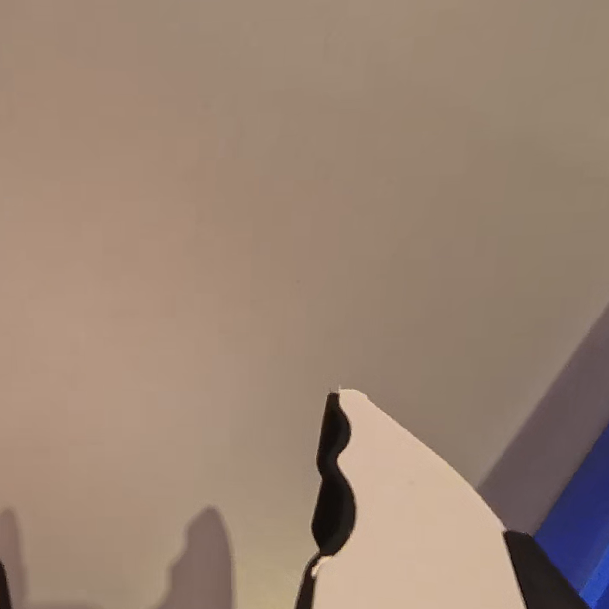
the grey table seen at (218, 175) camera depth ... 34.5 centimetres
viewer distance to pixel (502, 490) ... 28.2 centimetres
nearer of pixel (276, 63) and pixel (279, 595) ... pixel (279, 595)
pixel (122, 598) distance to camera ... 22.9 centimetres
